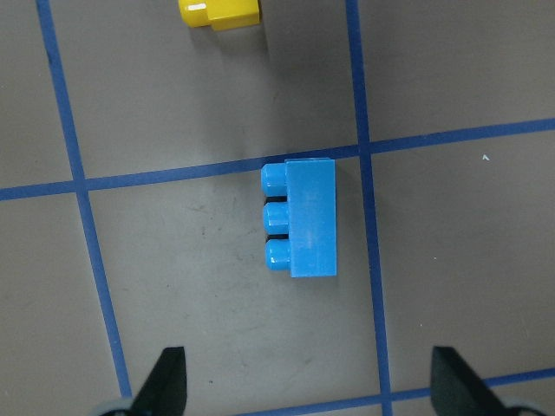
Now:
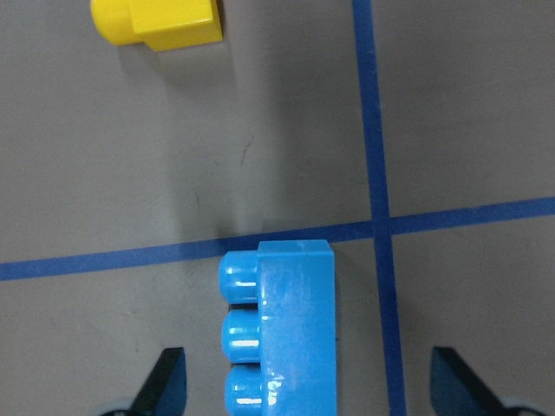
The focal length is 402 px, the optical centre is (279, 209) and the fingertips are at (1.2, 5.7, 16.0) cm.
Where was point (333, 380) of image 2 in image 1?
[334, 245]
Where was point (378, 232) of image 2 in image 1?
[362, 152]
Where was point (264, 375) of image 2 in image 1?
[291, 240]
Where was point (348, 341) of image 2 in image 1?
[342, 225]
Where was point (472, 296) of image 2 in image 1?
[423, 194]
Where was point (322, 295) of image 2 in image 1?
[328, 188]
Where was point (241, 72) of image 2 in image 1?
[272, 45]
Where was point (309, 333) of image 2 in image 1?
[319, 212]
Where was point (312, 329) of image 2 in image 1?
[322, 210]
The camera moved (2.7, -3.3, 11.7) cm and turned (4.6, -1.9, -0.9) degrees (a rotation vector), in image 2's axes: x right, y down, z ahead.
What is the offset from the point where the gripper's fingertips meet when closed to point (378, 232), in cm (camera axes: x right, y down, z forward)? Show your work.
Match in image 1: (362, 152)
Lens distortion: small
With the camera's turn undone = (362, 152) rotated by (-4.6, 1.9, 0.9) degrees = (376, 186)
Shift in y = 186 - 232 = -46 px
Pixels from centre = 186 - 209 = -23 px
Depth = (focal length * move down - pixels from centre * move ahead) / shift = (402 * (-3.3) - (-23) * 11.7) / (-46) = (-1326.6 - (-269.1)) / (-46) = -1057.5 / (-46) = 23.0 cm
Right of the camera = (x - centre x) * depth / focal length = (378 - 279) * 23.0 / 402 = 5.7 cm
Down from the camera = (y - centre y) * depth / focal length = (232 - 209) * 23.0 / 402 = 1.3 cm
From the fingertips = (right, down, depth) - fingertips = (5.7, 1.3, 23.0) - (1.2, 5.7, 16.0) = (4.5, -4.4, 7.0) cm
Between the fingers? no
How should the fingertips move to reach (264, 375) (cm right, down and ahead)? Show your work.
Match in image 1: (291, 240)
Lens distortion: small
With the camera's turn undone = (291, 240) rotated by (-4.6, 1.9, 0.9) degrees = (304, 273)
Shift in y = 273 - 375 = -102 px
Pixels from centre = 273 - 209 = 64 px
Depth = (focal length * move down - pixels from centre * move ahead) / shift = (402 * (-3.3) - 64 * 11.7) / (-102) = (-1326.6 - 748.8) / (-102) = -2075.4 / (-102) = 20.3 cm
Right of the camera = (x - centre x) * depth / focal length = (264 - 279) * 20.3 / 402 = -0.8 cm
Down from the camera = (y - centre y) * depth / focal length = (375 - 209) * 20.3 / 402 = 8.4 cm
From the fingertips = (right, down, depth) - fingertips = (-0.8, 8.4, 20.3) - (1.2, 5.7, 16.0) = (-2.0, 2.7, 4.3) cm
Between the fingers? no
